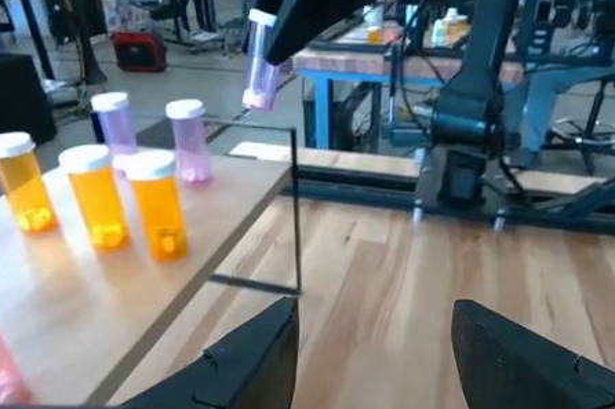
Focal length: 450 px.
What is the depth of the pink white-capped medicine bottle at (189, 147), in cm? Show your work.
True size ~ 6.6 cm
Endpoints: (184, 99), (193, 184)
Apparent size = sqrt((193 - 184)**2 + (184 - 99)**2) = 85 px
Distance = focal length * true size / apparent size = 450 * 6.6 / 85 = 34.9 cm
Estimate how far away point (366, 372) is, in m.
0.39
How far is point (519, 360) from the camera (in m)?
0.07
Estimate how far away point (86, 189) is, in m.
0.26
